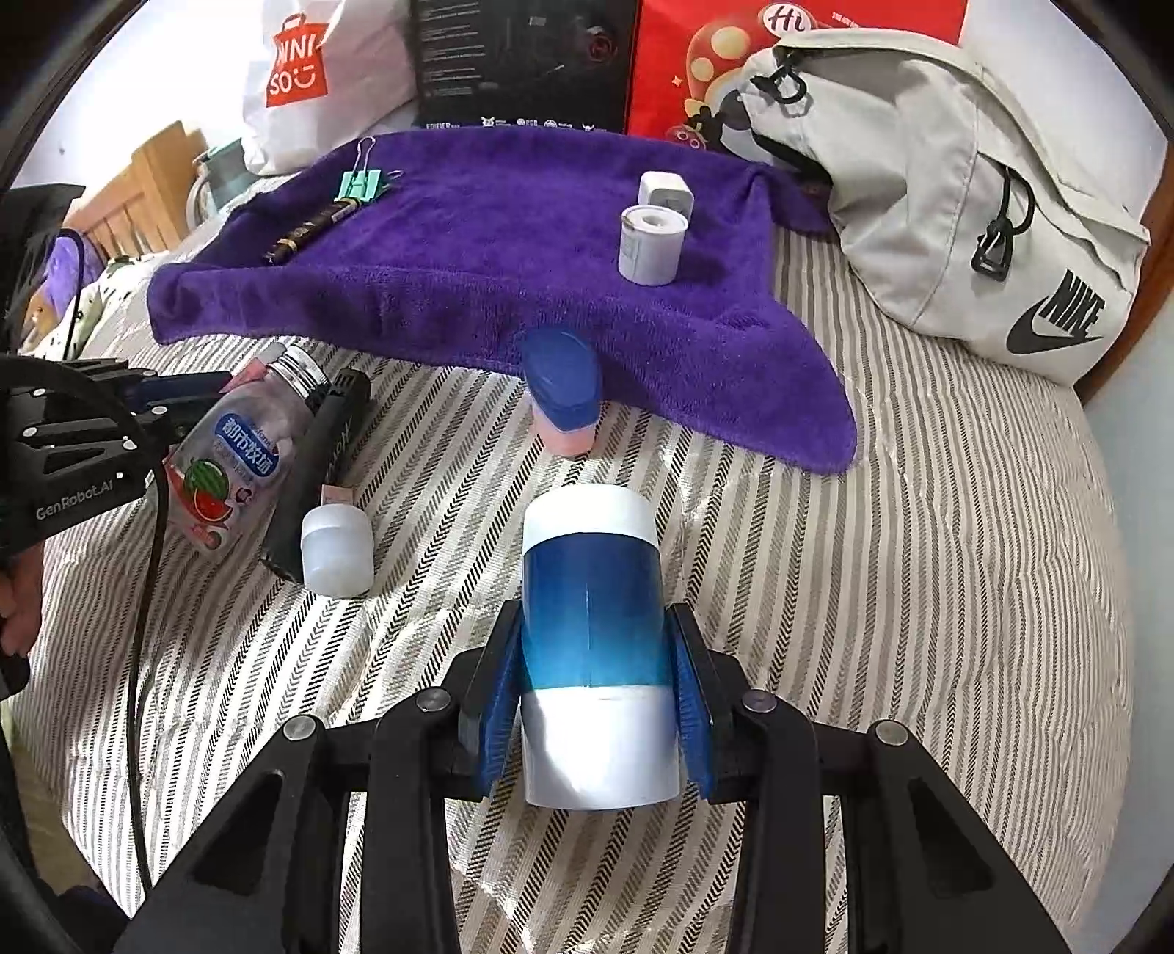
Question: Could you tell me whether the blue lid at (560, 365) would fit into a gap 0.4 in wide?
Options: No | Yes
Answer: No

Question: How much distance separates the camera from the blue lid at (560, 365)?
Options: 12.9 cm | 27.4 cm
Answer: 12.9 cm

